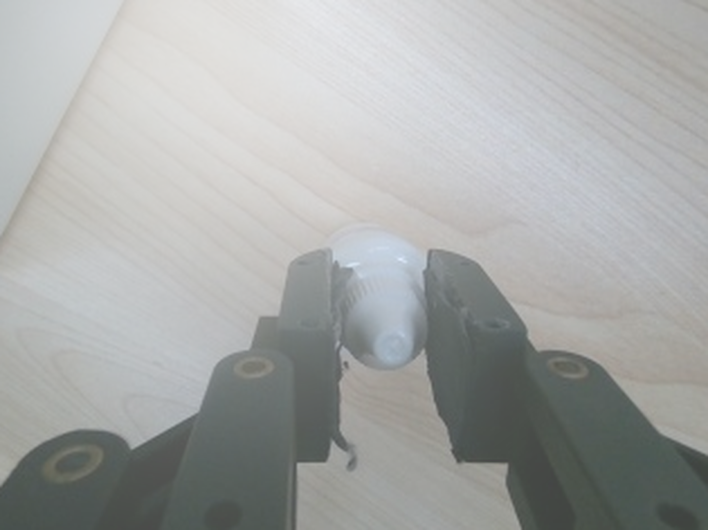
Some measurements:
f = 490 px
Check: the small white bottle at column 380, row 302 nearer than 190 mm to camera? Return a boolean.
True
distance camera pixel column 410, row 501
176 mm.
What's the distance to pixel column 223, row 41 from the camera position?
151 mm.
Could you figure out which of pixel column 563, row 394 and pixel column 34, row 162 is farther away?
Pixel column 34, row 162.
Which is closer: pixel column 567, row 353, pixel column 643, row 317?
Pixel column 567, row 353.
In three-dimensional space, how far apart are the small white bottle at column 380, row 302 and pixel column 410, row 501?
115 mm.
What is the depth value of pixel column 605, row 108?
153 mm.
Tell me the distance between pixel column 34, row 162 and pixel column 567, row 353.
160 mm.
